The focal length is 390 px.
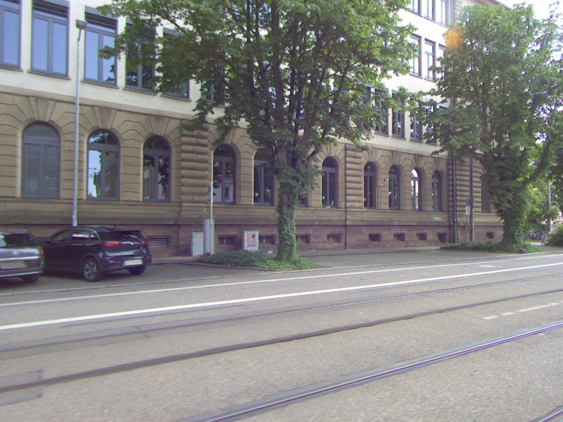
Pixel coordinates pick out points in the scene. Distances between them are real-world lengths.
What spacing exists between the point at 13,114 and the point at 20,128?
1.82 feet

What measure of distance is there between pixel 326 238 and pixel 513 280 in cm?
1349

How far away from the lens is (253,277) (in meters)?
11.6

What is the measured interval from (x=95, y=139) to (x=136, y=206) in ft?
16.4

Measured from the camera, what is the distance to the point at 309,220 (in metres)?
22.1

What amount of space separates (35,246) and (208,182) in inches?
377

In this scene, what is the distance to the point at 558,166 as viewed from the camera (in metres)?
32.3

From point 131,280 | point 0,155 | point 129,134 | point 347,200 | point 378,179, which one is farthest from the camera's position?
point 378,179

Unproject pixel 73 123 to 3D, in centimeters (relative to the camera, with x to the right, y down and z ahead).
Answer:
(-828, -334, 1610)

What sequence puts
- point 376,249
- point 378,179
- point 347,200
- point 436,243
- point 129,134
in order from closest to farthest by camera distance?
point 129,134
point 376,249
point 347,200
point 378,179
point 436,243

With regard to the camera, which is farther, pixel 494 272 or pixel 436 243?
pixel 436 243

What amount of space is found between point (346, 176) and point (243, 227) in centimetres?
749

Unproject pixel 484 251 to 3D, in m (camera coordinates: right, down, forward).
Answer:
(11.60, 2.21, 21.96)

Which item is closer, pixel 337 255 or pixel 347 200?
pixel 337 255

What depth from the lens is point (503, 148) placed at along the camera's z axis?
74.6 ft

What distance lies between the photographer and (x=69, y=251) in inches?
464

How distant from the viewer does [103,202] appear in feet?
55.8

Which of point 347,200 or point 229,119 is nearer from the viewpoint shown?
point 229,119

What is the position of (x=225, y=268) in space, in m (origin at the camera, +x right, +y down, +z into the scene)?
(-1.96, 1.94, 14.02)

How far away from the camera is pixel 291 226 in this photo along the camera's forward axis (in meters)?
15.0

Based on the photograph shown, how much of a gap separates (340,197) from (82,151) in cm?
1389

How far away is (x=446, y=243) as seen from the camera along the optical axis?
24736 mm

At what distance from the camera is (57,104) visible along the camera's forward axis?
53.6ft
